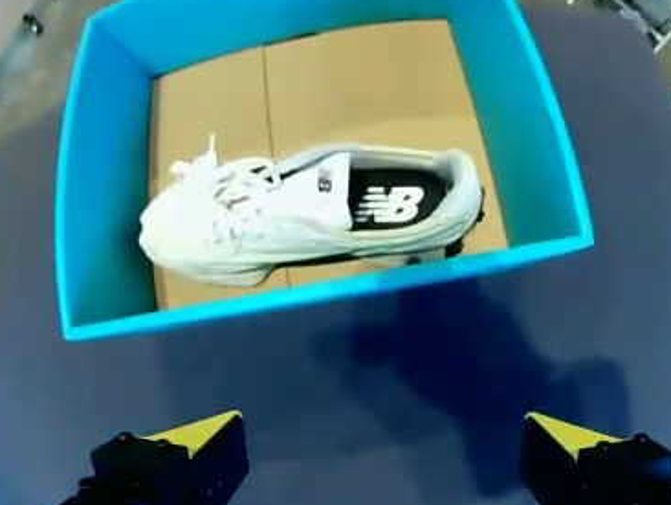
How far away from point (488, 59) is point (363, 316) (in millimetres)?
262

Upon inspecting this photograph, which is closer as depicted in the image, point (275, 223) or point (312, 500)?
point (275, 223)

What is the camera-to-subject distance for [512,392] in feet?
1.065

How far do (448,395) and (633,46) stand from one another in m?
0.521

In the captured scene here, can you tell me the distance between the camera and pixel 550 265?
33.6cm

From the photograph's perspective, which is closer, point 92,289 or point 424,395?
point 92,289

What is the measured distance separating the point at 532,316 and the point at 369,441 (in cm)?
19.8

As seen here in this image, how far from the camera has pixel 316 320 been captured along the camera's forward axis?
0.353 metres

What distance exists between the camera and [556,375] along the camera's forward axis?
1.055 ft

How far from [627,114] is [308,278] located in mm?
420

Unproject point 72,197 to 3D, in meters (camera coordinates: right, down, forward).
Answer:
(-0.214, -0.047, 0.257)

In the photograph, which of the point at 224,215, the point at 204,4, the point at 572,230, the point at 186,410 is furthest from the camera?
the point at 186,410

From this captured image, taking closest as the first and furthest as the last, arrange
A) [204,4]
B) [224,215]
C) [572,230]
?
[572,230] → [224,215] → [204,4]

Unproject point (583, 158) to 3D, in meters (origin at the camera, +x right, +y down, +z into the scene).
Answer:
(0.263, -0.107, 0.346)

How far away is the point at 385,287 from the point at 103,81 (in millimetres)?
331

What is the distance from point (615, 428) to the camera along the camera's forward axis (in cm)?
30.4

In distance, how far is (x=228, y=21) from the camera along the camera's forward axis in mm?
340

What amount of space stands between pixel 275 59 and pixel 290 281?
24.3 cm

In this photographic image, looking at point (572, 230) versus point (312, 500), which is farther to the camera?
point (312, 500)

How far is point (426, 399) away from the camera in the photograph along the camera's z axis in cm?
33.3

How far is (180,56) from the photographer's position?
376mm

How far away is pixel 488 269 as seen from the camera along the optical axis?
0.212 m

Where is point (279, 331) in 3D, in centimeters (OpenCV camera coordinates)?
(-5.3, 7.3, 35.5)
